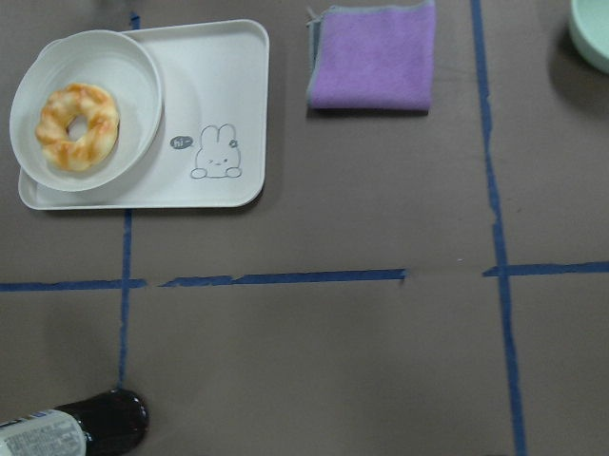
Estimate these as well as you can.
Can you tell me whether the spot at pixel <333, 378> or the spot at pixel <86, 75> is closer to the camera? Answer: the spot at pixel <333, 378>
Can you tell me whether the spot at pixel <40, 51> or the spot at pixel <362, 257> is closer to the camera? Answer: the spot at pixel <362, 257>
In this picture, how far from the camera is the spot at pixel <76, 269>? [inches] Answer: 20.0 in
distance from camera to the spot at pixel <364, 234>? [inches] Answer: 17.7 in
